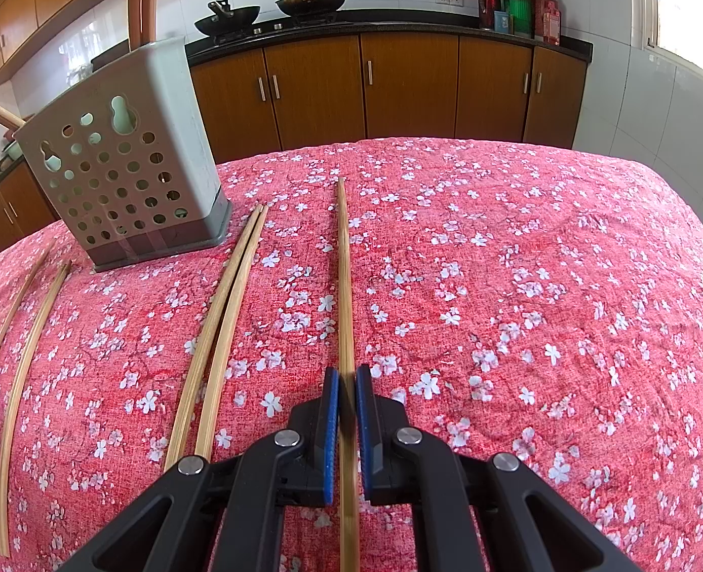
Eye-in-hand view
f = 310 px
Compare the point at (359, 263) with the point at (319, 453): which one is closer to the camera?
the point at (319, 453)
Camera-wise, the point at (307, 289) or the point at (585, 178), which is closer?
the point at (307, 289)
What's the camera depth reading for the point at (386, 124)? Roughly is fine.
49 in
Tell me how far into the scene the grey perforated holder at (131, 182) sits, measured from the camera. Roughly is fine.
6 in
